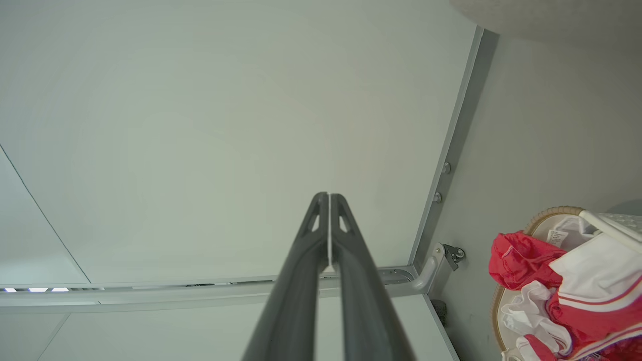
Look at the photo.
At which pixel can you see any clothing, and how far away, in m?

(x=555, y=282), 0.349 m

Camera-to-spot at (x=103, y=106) range (m)?

0.541 m.

The spot at (x=407, y=306) — depth (m)?

0.779 m.

